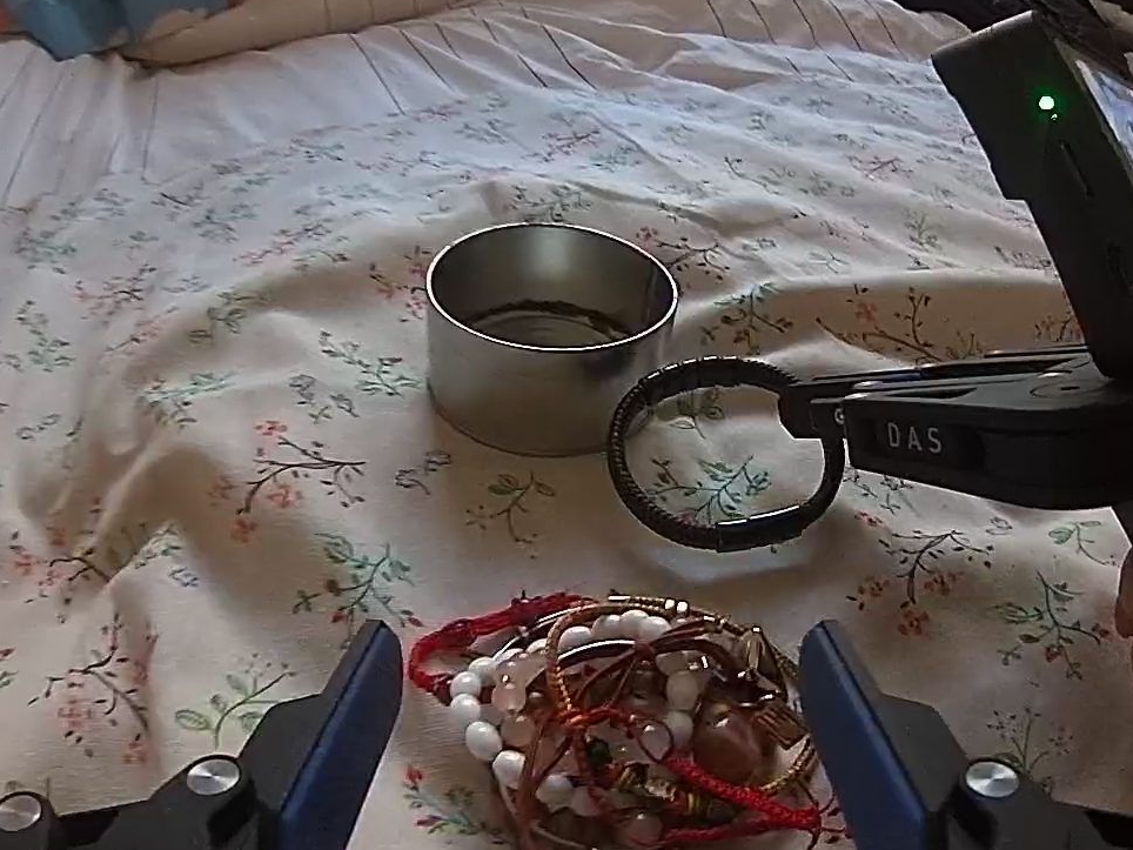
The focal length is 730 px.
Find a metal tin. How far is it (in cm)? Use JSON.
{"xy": [544, 321], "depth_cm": 32.6}
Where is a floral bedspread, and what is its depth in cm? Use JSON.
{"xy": [61, 481], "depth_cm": 24.9}
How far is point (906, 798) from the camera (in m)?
0.073
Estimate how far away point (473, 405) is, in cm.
26.8
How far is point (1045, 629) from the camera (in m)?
0.194
